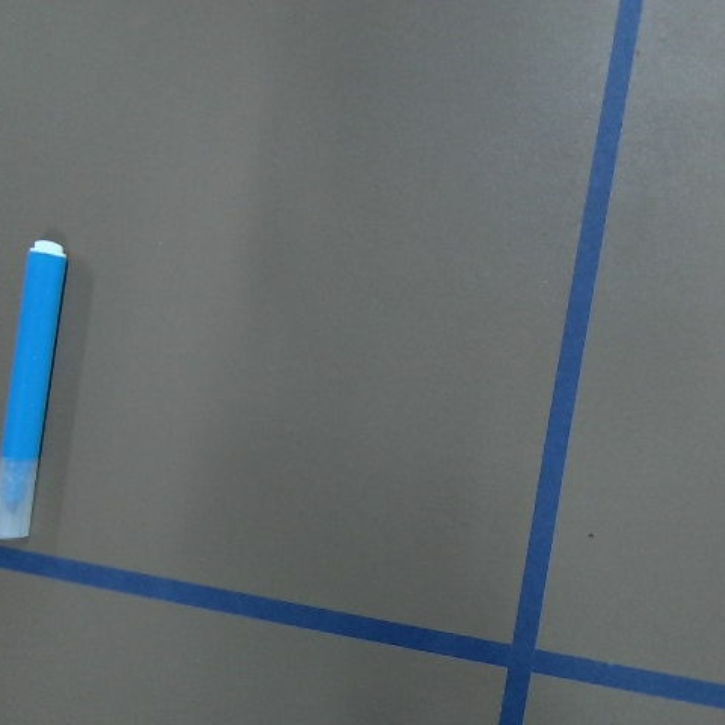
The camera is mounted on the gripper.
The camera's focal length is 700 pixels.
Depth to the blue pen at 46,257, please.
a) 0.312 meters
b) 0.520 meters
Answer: a
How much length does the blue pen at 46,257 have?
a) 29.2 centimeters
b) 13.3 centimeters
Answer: b
